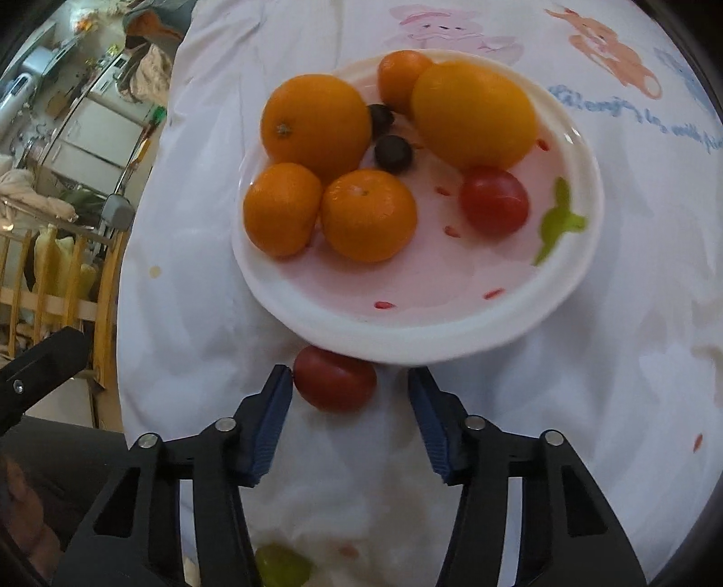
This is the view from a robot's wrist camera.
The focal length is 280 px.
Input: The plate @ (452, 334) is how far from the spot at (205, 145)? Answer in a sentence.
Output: They're about 23 centimetres apart.
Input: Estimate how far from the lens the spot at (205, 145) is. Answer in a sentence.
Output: I'd estimate 18 centimetres.
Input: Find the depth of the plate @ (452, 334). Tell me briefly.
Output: Looks like 10 centimetres.
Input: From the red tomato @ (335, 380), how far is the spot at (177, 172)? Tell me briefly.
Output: Somewhere around 21 centimetres.
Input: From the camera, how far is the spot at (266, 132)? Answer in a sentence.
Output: I'd say 12 centimetres.
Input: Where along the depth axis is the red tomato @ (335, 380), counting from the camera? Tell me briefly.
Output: Looks like 11 centimetres.
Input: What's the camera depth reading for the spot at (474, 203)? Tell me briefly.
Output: About 10 centimetres.
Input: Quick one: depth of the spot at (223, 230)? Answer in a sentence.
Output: I'd estimate 16 centimetres.
